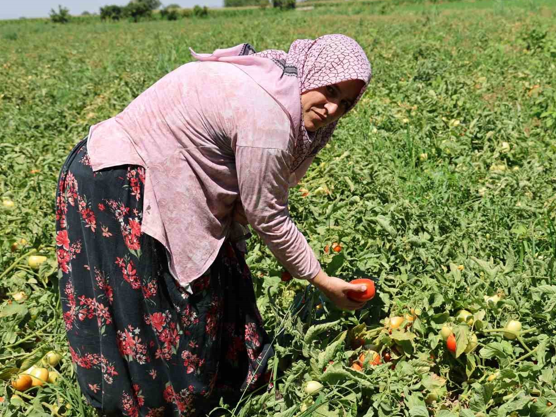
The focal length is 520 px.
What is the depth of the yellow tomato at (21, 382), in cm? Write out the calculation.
Edge pixels: (11, 382), (32, 382)
True size ≈ 8.1 cm
Size in pixels = 32 - 11 = 21 px
Distance = focal length * true size / size in pixels = 520 * 8.1 / 21 = 200.6 cm
